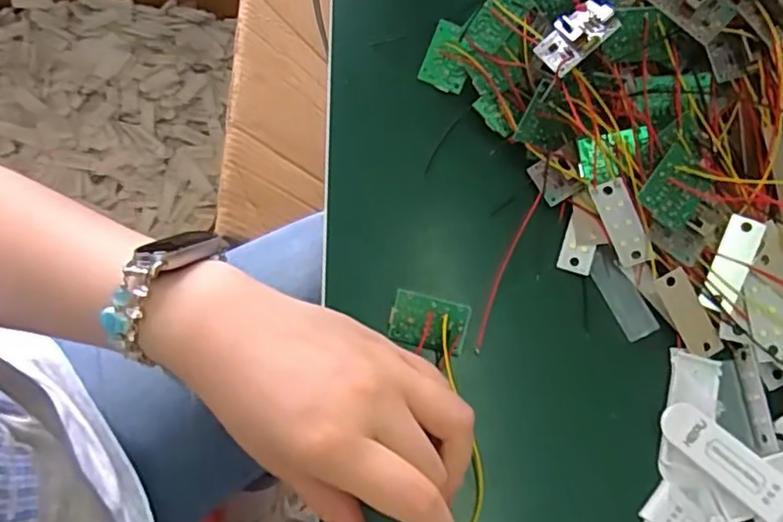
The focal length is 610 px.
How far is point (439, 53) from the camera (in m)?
0.338
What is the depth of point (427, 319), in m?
0.284
